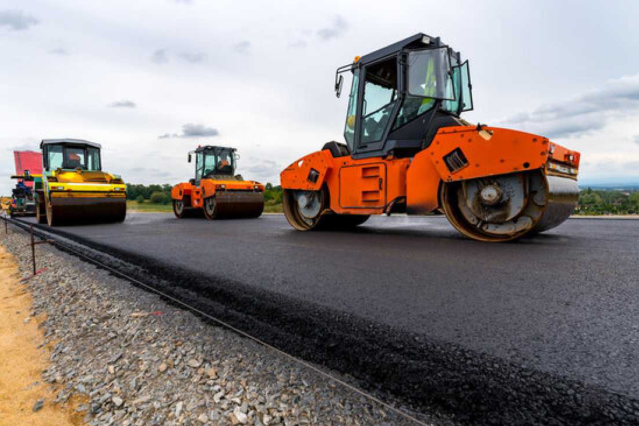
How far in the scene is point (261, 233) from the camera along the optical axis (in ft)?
21.3

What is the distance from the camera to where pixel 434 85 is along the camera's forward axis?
16.9 ft

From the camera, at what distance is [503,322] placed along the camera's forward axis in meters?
1.68

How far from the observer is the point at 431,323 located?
5.64 ft

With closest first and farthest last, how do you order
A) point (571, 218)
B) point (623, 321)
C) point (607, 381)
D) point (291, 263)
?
point (607, 381), point (623, 321), point (291, 263), point (571, 218)

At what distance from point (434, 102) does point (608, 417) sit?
4.86m

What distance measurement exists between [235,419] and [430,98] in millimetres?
5099

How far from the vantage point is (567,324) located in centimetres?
162

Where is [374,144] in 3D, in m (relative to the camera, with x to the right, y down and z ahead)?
(0.96, -1.20, 5.82)

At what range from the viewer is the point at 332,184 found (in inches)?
257

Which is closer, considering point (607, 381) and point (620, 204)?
point (607, 381)

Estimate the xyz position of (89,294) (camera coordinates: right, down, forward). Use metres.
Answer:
(-2.22, 0.78, 3.30)

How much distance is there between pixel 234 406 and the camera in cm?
138

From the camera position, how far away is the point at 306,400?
1.34 metres

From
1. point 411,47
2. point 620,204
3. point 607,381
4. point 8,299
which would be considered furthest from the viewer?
point 620,204

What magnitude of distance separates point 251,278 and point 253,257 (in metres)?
1.01

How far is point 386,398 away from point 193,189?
1334 centimetres

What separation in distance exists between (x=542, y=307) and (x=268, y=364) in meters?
1.53

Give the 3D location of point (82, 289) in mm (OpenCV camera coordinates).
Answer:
(-2415, 778, 3490)

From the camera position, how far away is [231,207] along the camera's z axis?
1202cm

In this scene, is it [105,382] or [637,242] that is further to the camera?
[637,242]

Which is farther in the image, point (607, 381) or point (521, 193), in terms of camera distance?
point (521, 193)

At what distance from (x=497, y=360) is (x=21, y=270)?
23.2 feet
